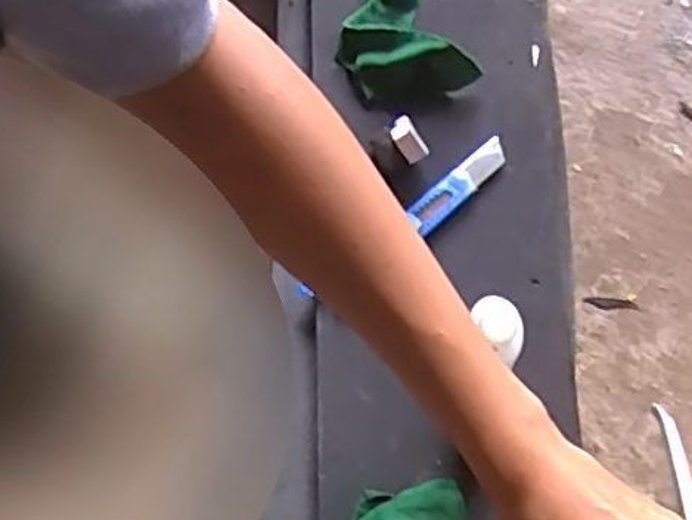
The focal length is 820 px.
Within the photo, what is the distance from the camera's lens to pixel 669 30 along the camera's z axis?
0.656 metres

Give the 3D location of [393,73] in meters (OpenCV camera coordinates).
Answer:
(0.034, -0.130, 0.577)

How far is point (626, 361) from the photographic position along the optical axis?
1.828 ft

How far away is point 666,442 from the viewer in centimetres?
53.0

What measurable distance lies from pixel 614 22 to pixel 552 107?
0.136m

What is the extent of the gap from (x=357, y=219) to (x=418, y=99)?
0.943 ft

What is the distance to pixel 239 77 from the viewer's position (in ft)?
1.001

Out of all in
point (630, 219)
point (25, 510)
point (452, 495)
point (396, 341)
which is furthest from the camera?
point (630, 219)

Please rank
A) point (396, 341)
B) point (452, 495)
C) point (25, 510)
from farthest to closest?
1. point (25, 510)
2. point (452, 495)
3. point (396, 341)

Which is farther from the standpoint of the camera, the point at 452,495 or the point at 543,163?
the point at 543,163

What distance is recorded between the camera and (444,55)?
1.846 ft

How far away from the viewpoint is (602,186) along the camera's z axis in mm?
607

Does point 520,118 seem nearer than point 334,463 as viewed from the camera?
No

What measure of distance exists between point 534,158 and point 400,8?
149mm

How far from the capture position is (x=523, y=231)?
53.3 centimetres

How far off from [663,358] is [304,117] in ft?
1.179

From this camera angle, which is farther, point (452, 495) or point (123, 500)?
point (123, 500)

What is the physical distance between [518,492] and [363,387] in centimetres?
18.7

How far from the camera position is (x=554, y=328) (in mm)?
505

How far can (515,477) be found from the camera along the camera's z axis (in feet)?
1.055

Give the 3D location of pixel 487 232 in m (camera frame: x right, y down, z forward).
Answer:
(0.094, -0.018, 0.534)

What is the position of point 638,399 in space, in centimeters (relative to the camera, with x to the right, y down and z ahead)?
(20.1, 9.6, 54.6)

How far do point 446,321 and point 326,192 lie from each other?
70 mm
